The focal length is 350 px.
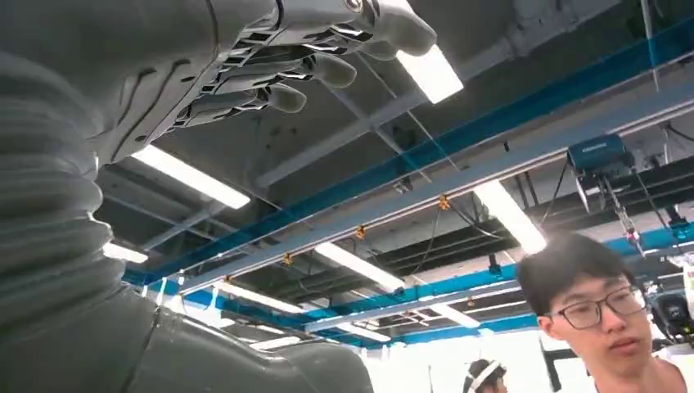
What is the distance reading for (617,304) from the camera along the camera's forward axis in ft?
1.760

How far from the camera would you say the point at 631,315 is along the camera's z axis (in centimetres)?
53.1
